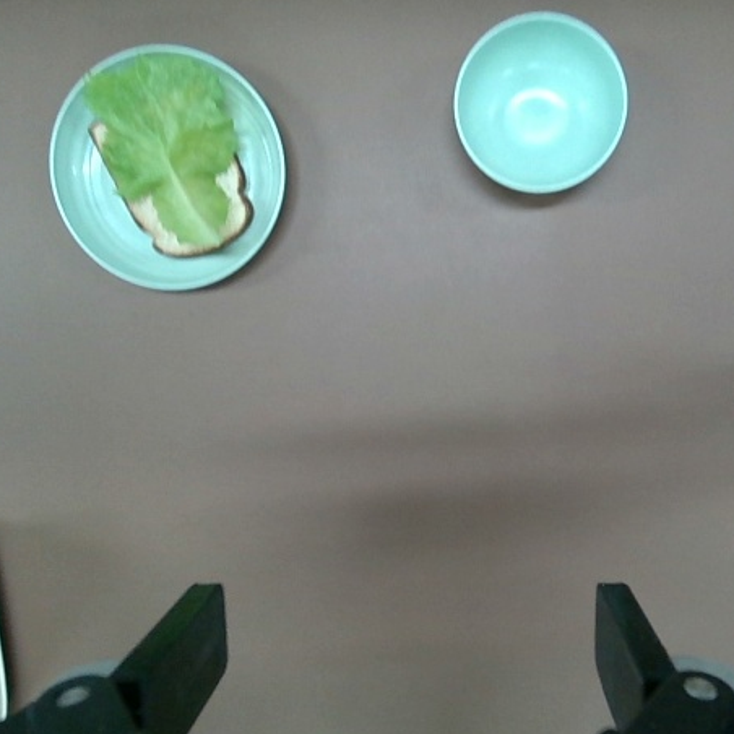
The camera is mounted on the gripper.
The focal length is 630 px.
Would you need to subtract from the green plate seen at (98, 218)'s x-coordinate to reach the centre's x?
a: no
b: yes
a
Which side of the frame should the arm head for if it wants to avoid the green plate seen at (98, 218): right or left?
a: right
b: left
a
